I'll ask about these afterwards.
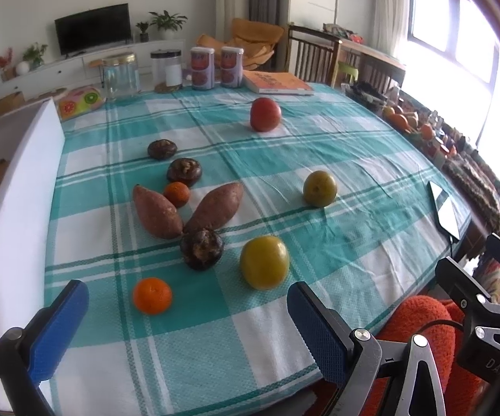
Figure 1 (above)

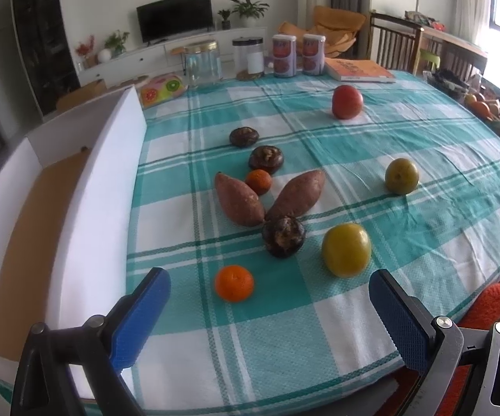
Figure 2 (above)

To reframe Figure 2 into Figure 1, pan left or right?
right
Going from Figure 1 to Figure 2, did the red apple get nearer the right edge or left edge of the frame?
right edge
